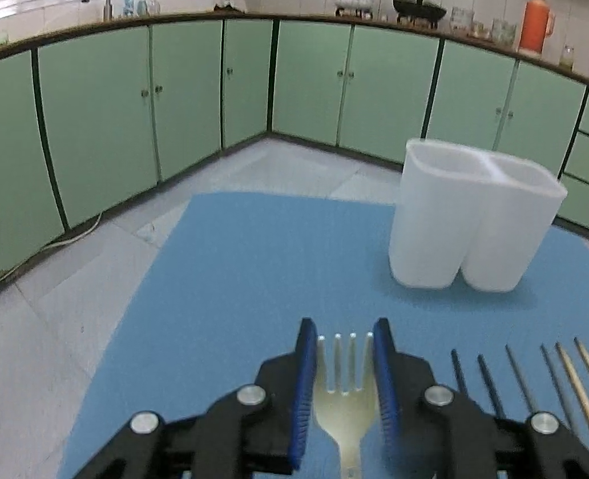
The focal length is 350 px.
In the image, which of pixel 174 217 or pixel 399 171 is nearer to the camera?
pixel 174 217

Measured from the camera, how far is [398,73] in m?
1.586

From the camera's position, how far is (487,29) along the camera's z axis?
1.380m

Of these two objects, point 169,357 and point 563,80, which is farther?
point 563,80

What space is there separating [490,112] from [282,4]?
1.776 m

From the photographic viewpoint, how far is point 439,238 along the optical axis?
284 millimetres

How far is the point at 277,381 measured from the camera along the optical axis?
89mm

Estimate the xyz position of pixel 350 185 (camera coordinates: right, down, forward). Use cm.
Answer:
(26.8, -26.5, 168.0)

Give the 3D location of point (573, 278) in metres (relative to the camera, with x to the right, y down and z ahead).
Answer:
(0.344, 0.049, 0.334)

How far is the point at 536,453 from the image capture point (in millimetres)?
48

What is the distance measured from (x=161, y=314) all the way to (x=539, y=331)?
350 millimetres

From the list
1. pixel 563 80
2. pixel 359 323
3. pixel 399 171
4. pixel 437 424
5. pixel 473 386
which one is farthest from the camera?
pixel 399 171

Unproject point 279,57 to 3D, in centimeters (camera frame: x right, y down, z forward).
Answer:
(-11.6, -107.9, 189.1)

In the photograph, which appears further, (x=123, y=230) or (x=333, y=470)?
(x=123, y=230)

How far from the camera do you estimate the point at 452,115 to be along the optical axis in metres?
1.538

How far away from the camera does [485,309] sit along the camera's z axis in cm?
29.6

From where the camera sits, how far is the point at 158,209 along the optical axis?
56.19 inches

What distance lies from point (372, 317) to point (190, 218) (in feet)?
0.803

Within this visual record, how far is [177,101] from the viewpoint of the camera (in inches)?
56.53

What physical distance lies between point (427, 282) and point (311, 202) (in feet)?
0.616

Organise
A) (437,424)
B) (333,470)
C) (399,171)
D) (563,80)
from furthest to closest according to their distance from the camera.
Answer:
1. (399,171)
2. (563,80)
3. (333,470)
4. (437,424)

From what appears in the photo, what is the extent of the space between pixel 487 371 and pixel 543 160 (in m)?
1.629

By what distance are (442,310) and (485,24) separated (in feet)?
7.071
